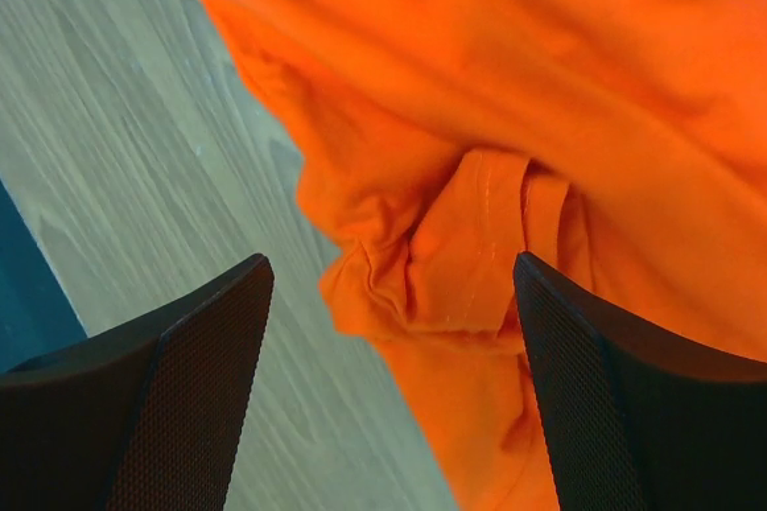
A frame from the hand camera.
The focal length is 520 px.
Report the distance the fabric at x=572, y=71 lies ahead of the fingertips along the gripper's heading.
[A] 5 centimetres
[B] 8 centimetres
[B] 8 centimetres
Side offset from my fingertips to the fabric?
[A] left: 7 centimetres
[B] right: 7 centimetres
[B] right: 7 centimetres
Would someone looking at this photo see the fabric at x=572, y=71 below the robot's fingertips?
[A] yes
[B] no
[B] no
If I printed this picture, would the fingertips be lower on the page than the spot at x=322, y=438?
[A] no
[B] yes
[A] no
